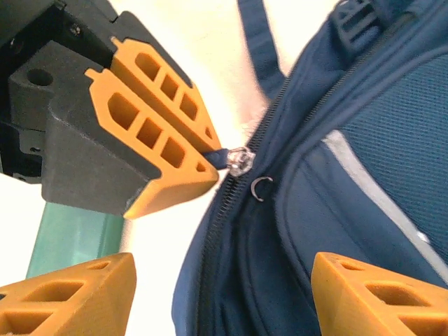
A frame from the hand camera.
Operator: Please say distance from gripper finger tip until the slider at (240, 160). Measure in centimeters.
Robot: 4.3
